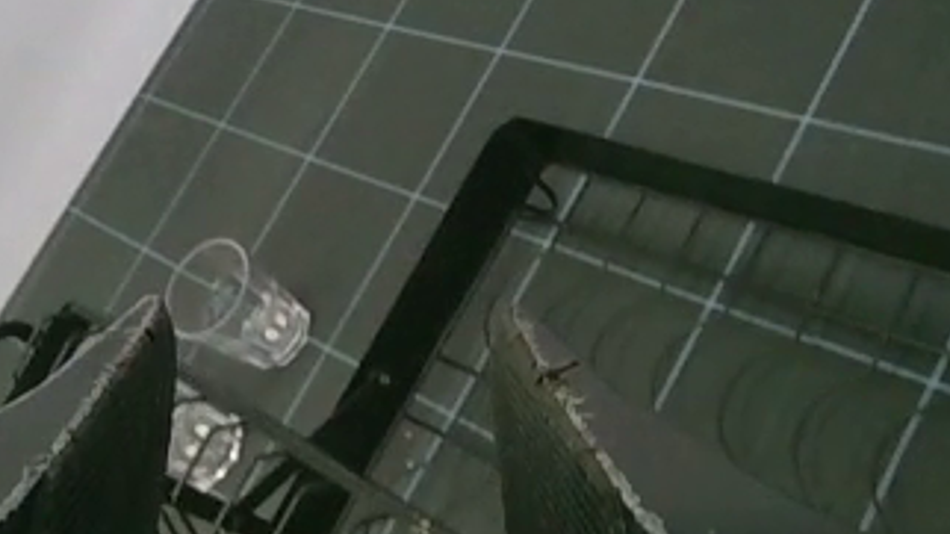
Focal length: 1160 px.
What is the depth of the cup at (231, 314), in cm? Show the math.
True size ≈ 6.1 cm
Edges: (204, 344), (267, 277)
Size in pixels = √((267 - 204)² + (344 - 277)²) = 92 px
Distance = focal length × true size / size in pixels = 1160 × 6.1 / 92 = 76.9 cm
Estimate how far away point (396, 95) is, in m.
0.77
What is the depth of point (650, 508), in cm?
8.4
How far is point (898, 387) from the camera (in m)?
0.50
